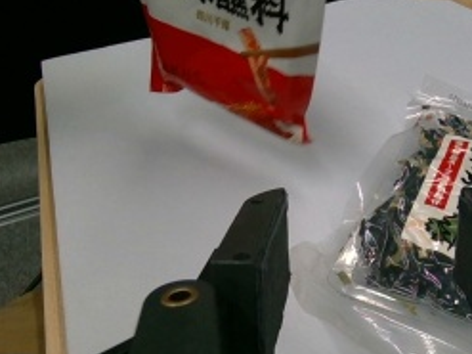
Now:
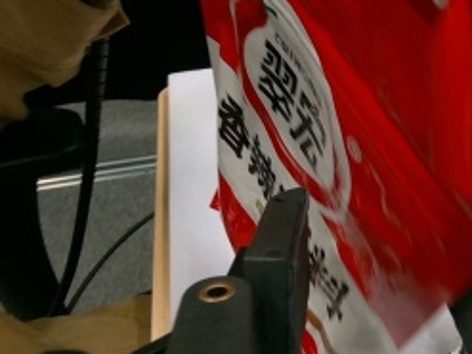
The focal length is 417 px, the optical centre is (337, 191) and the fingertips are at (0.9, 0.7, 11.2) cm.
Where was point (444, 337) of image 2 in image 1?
[344, 223]
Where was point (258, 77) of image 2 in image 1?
out of view
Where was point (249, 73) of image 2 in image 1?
out of view
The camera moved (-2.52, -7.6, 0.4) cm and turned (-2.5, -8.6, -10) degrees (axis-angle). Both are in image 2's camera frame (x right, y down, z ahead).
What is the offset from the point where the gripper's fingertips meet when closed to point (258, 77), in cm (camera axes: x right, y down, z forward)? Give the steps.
Same point in image 1: out of view, so can't triangulate
Depth by eye ≈ 12.5 cm
Right of the camera = (x − centre x) × depth / focal length = (258 − 337) × 12.5 / 417 = -2.4 cm
Down from the camera = (y − centre y) × depth / focal length = (77 − 191) × 12.5 / 417 = -3.4 cm
From the fingertips = (right, down, depth) − fingertips = (-2.4, -3.4, 12.5) − (0.9, 0.7, 11.2) = (-3.3, -4.1, 1.3) cm
Between the fingers? no
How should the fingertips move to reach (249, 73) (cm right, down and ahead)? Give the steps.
Same point in image 1: out of view, so can't triangulate
Depth by eye ≈ 13.2 cm
Right of the camera = (x − centre x) × depth / focal length = (249 − 337) × 13.2 / 417 = -2.8 cm
Down from the camera = (y − centre y) × depth / focal length = (73 − 191) × 13.2 / 417 = -3.7 cm
From the fingertips = (right, down, depth) − fingertips = (-2.8, -3.7, 13.2) − (0.9, 0.7, 11.2) = (-3.7, -4.4, 2.0) cm
Between the fingers? no
